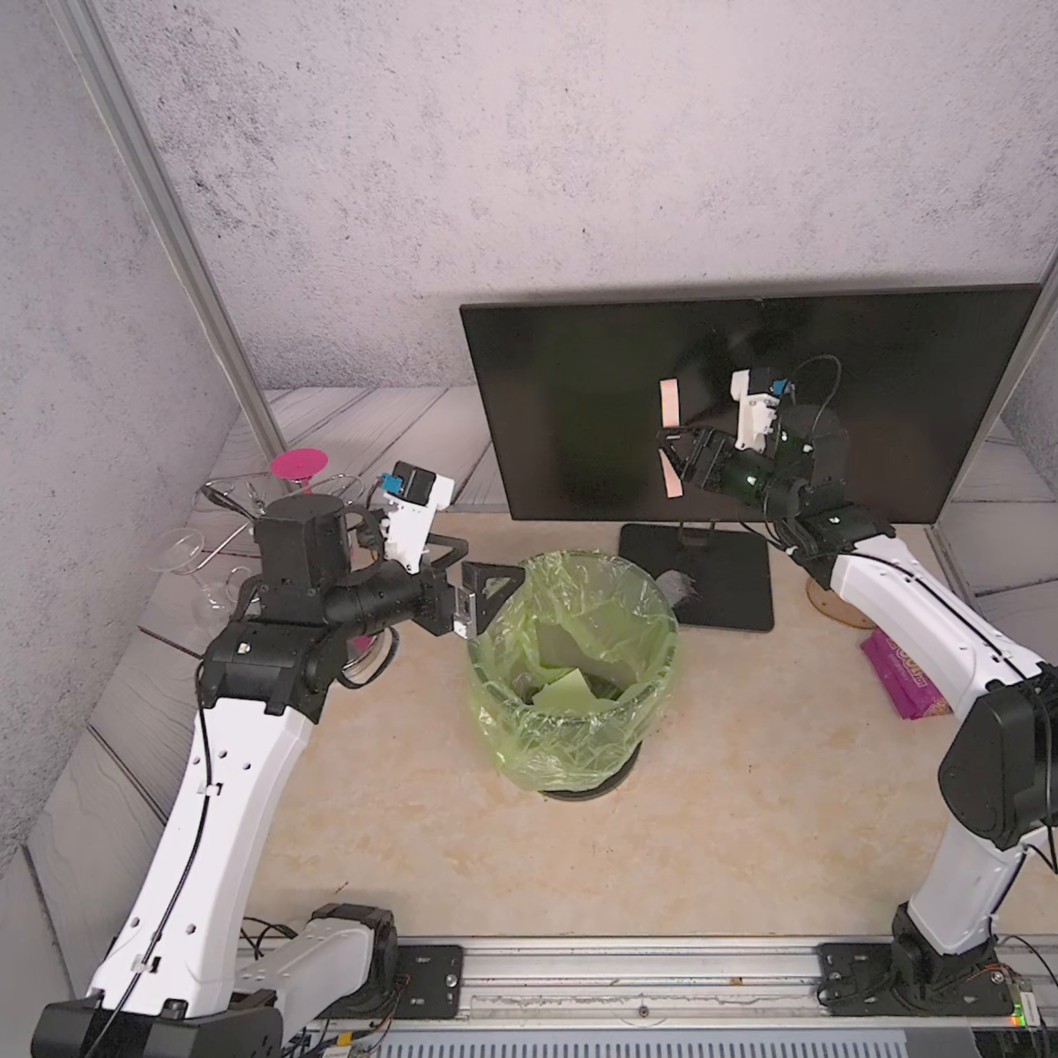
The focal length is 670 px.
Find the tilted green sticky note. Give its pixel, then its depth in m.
(570, 692), 0.909 m
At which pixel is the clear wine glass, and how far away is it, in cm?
(179, 550), 80.3 cm
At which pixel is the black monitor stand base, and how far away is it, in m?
(727, 570), 1.122 m
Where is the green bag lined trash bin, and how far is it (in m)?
(569, 669), 0.917 m
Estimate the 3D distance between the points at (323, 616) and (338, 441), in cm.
73.0
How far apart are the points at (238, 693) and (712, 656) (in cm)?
72.6
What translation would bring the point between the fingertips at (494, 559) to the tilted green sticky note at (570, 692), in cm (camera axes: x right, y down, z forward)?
7.3, 18.3, 23.5
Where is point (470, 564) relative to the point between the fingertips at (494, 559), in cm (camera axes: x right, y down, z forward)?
-0.8, 0.4, -9.6
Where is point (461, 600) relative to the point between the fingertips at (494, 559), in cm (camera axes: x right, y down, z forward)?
-1.7, 3.6, -8.9
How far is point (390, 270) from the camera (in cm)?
93.7
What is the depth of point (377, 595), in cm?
56.3
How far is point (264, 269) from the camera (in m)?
0.931
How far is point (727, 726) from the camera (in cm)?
95.4
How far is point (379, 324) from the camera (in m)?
0.995
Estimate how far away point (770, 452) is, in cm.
67.3
